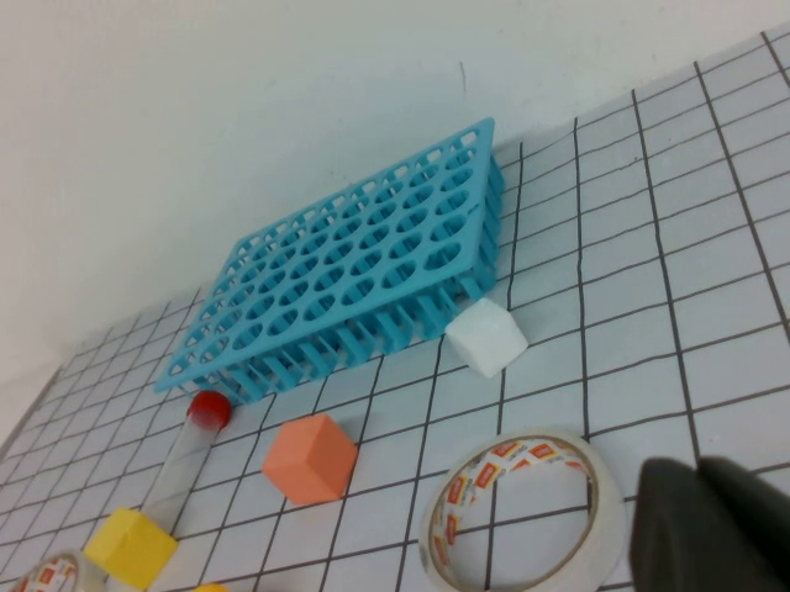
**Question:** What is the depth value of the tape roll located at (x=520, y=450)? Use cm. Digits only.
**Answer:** 35.9

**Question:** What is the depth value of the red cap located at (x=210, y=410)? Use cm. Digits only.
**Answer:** 53.6

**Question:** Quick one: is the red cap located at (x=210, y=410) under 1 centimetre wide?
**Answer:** No

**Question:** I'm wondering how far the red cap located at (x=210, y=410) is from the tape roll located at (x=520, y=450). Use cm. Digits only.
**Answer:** 26.0

